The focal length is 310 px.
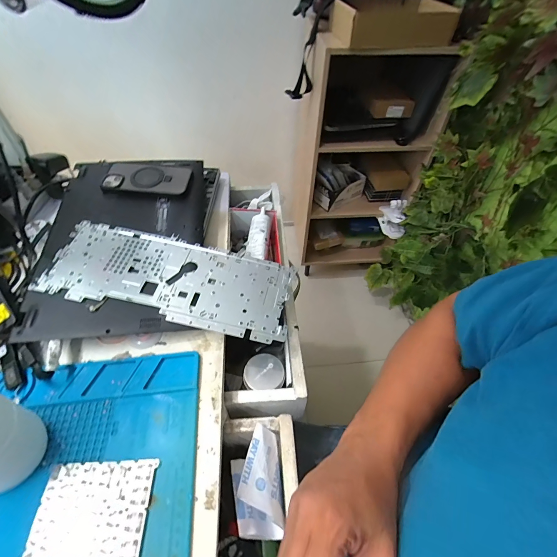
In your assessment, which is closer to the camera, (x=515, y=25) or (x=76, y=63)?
(x=515, y=25)

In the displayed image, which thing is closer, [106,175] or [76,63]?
[106,175]

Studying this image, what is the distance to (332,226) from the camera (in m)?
1.35

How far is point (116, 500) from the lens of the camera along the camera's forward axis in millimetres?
299

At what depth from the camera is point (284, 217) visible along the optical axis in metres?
1.75

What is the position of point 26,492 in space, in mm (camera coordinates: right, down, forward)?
(-251, 213, 308)

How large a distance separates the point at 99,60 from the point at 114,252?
1.31 meters

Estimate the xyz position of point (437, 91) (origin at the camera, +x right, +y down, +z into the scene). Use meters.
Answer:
(0.455, -0.536, 0.887)

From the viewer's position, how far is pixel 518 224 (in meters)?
0.65

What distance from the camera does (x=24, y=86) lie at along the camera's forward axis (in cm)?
137.5

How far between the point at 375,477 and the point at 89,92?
179.8cm

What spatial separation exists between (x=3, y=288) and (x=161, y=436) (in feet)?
1.01

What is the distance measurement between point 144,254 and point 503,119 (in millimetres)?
864

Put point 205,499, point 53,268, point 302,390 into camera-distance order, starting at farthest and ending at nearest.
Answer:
point 53,268, point 302,390, point 205,499

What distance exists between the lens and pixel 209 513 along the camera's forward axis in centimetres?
30.1

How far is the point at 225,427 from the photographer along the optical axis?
1.234ft

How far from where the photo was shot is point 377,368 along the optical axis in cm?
115.1

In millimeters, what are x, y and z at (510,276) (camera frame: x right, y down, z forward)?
(241, -2, 321)

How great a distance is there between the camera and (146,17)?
118.3cm

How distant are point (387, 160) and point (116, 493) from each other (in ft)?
3.71

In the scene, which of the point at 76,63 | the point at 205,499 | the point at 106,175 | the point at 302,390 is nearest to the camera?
the point at 205,499

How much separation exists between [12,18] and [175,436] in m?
1.74

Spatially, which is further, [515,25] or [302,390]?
[515,25]
